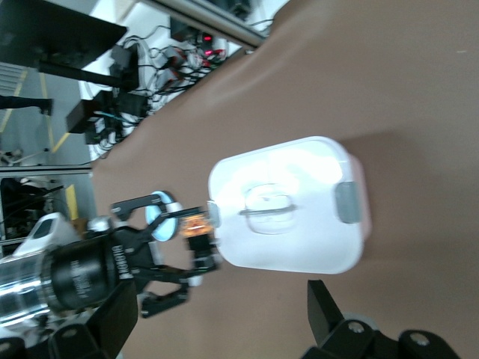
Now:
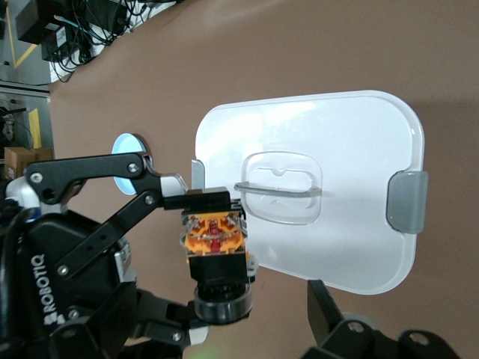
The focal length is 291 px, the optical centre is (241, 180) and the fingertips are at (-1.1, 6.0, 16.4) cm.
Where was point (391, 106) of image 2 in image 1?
[324, 144]
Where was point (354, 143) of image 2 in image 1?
[309, 171]
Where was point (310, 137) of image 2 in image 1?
[283, 171]
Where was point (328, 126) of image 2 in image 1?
[292, 163]
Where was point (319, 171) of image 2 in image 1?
[292, 193]
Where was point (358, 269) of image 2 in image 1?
[327, 256]
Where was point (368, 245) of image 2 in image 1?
[329, 237]
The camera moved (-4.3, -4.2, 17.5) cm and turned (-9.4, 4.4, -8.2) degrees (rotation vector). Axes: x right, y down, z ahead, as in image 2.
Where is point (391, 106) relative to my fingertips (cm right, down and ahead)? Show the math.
Same point in image 1: (324, 144)
Lens distortion: small
Without the rotation = (324, 144) rotated by (9.4, -4.4, 8.2) degrees = (310, 106)
Shift in x = 310 - 391 = -81 px
Pixels from centre = 310 - 241 = 69 px
Depth = (focal length * move right - pixels from centre * move ahead) / shift = (291 * (-4.3) - 69 * 17.5) / (-81) = (-1251.3 - 1207.5) / (-81) = -2458.8 / (-81) = 30.4 cm
Right of the camera ≈ 15.9 cm
Down from the camera ≈ -7.8 cm
Offset = (right, down, depth) - fingertips = (15.9, -7.8, 30.4) - (-1.1, 6.0, 16.4) = (17.0, -13.8, 14.0) cm
Between the fingers? no
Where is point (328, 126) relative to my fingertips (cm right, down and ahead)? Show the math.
Same point in image 1: (292, 163)
Lens distortion: small
Without the rotation = (292, 163) rotated by (9.4, -4.4, 8.2) degrees = (275, 121)
Shift in x = 275 - 328 = -53 px
Pixels from centre = 275 - 241 = 34 px
Depth = (focal length * move right - pixels from centre * move ahead) / shift = (291 * (-4.3) - 34 * 17.5) / (-53) = (-1251.3 - 595) / (-53) = -1846.3 / (-53) = 34.8 cm
Right of the camera = (x - centre x) * depth / focal length = (328 - 241) * 34.8 / 291 = 10.4 cm
Down from the camera = (y - centre y) * depth / focal length = (126 - 180) * 34.8 / 291 = -6.5 cm
Offset = (right, down, depth) - fingertips = (10.4, -6.5, 34.8) - (-1.1, 6.0, 16.4) = (11.5, -12.5, 18.4) cm
Between the fingers? no
